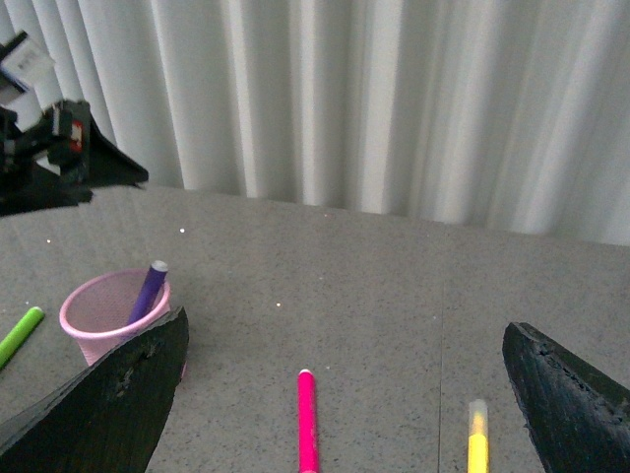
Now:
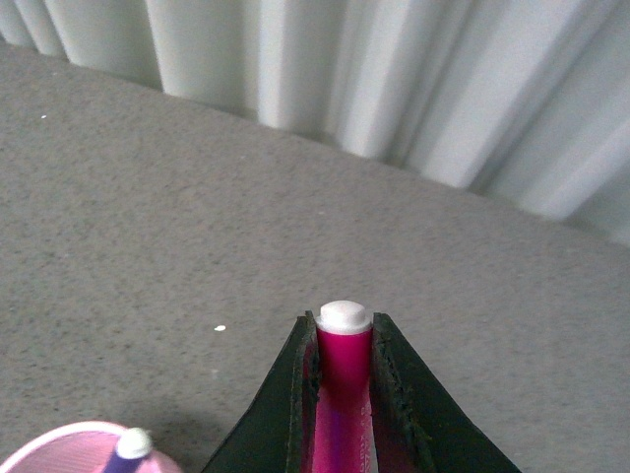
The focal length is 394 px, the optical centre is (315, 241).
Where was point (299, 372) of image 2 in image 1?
on the gripper
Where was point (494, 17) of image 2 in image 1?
[362, 101]
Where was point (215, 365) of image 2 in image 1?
[207, 299]
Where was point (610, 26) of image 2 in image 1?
[423, 93]
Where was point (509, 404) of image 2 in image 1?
[411, 308]
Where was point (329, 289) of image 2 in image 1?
[286, 263]
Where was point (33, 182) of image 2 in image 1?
[101, 232]
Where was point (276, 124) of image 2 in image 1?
[256, 194]
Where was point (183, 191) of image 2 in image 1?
[193, 229]
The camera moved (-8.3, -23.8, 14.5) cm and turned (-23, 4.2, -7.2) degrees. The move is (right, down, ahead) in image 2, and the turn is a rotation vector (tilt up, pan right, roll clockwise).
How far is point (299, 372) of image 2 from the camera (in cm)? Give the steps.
In image 1: it moves with the camera, so can't triangulate
Depth by eye ≈ 7.5 cm
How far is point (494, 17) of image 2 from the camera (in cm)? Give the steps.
In image 1: (362, 101)
Lens distortion: small
Corrected for the turn = (362, 101) rotated by (23, -4.2, 7.2) degrees = (375, -110)
Disparity in y = -110 − 17 = -127 px
Pixels from centre = -110 − 241 = -351 px
Depth = (focal length × move down − pixels from centre × move ahead) / disparity = (394 × (-23.8) − (-351) × 14.5) / (-127) = (-9377.2 − (-5089.5)) / (-127) = -4287.7 / (-127) = 33.8 cm
